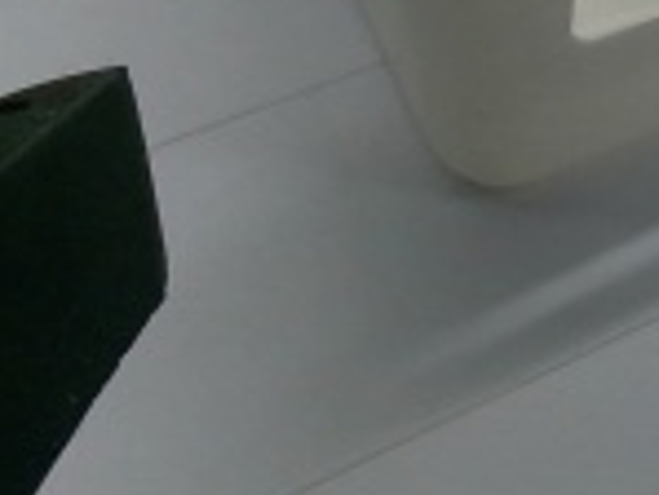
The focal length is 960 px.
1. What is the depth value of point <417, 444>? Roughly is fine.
The camera is 8 inches from point <417, 444>.
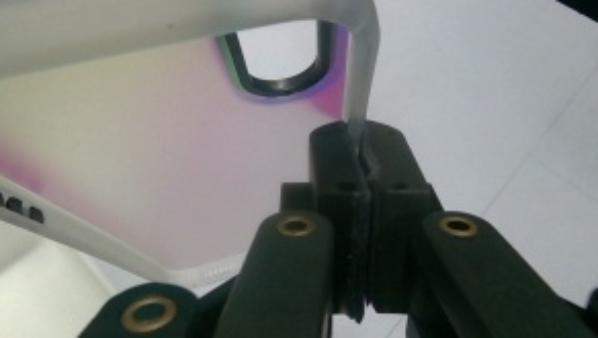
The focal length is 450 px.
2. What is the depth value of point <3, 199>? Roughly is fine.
The camera is 5 inches from point <3, 199>.
